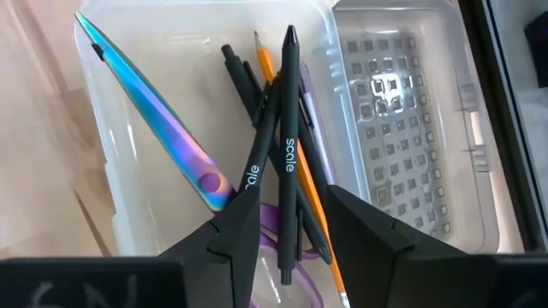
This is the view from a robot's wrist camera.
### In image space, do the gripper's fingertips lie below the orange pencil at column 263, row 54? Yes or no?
Yes.

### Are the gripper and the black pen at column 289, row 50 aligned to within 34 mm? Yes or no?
No.

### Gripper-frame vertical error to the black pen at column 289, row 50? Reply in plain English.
The up/down offset of the black pen at column 289, row 50 from the tool axis, in the tool frame, is 55 mm up.

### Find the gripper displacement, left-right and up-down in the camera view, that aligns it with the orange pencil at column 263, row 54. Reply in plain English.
Lining up the fingers on the orange pencil at column 263, row 54 means moving them 17 mm left and 53 mm up.

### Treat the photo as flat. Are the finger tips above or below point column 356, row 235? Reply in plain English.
The finger tips appear above point column 356, row 235 in the photo.

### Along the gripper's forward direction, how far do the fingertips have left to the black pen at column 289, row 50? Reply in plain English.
The gripper's remaining advance to be level with the black pen at column 289, row 50 is 70 mm.

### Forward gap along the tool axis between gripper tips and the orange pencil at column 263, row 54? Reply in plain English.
Along the gripper's pointing direction, the orange pencil at column 263, row 54 lies ahead of the fingertips by 91 mm.

